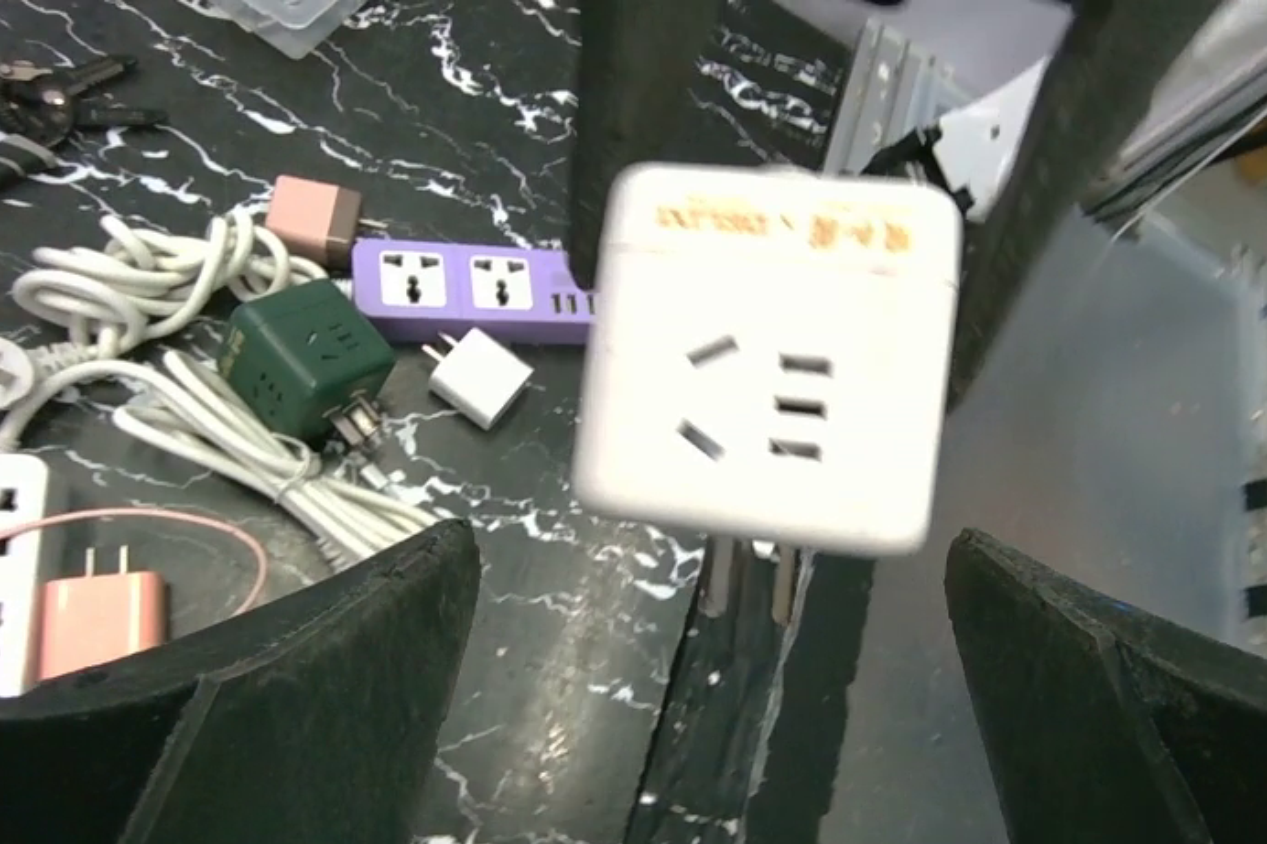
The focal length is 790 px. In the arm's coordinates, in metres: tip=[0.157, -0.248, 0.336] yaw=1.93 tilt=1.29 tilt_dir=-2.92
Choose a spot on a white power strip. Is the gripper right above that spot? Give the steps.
White power strip: at (10, 493)
Going straight down, the gripper lands at: (708, 540)
Gap right in the picture ~ -0.203 m
Gap up in the picture ~ 0.069 m
Picture right, in the arm's axes = (cos(yaw), sin(yaw)) = (cos(1.93), sin(1.93)) = (-0.352, 0.936)
Picture up, in the arm's axes = (-sin(yaw), cos(yaw)) = (-0.936, -0.352)
Move = gap right * picture right + gap up * picture up = -0.203 * (-0.352, 0.936) + 0.069 * (-0.936, -0.352) = (0.007, -0.214) m
New position = tip + move = (0.157, -0.248) + (0.007, -0.214) = (0.164, -0.462) m
Length of the move = sqrt(0.007**2 + (-0.214)**2) = 0.214 m
Lined up (within 0.02 m)? 0.214 >= 0.02, so no
